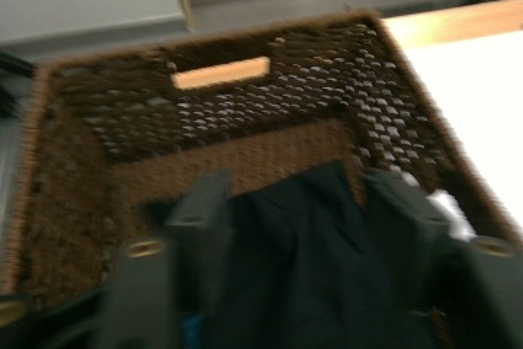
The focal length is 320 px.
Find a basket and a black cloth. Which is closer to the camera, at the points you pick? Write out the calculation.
Basket: pixel (128, 134), depth ≈ 29.5 cm
Black cloth: pixel (310, 298), depth ≈ 24.9 cm
Depths: 24.9 < 29.5
Closer to the camera: black cloth
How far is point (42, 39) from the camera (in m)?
1.243
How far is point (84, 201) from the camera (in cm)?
24.4
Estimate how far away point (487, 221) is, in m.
0.183
